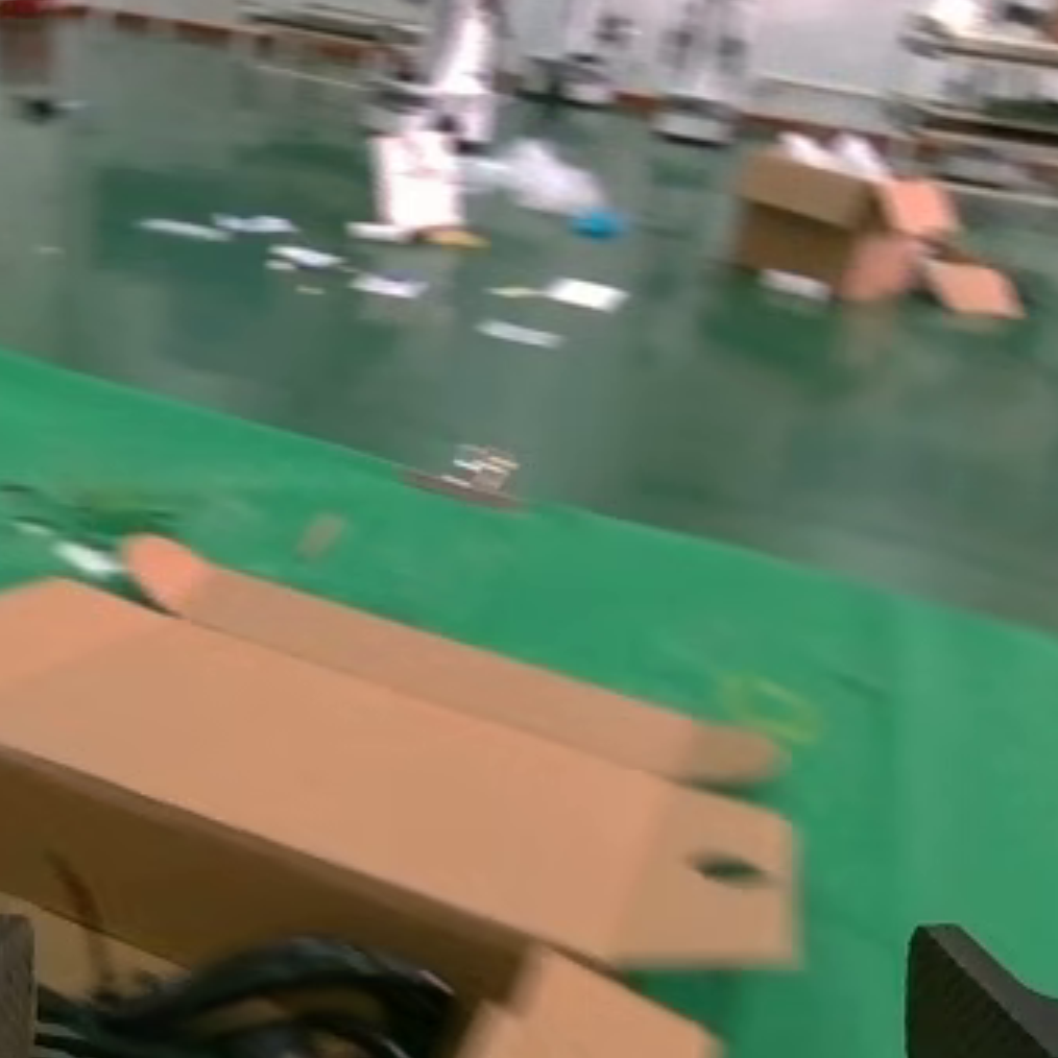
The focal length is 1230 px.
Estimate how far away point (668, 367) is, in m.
3.267
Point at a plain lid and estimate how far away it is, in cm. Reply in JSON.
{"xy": [568, 849], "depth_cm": 39.9}
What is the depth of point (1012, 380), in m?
3.468
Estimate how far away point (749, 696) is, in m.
0.563
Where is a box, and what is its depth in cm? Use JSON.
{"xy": [852, 233], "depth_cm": 382.2}
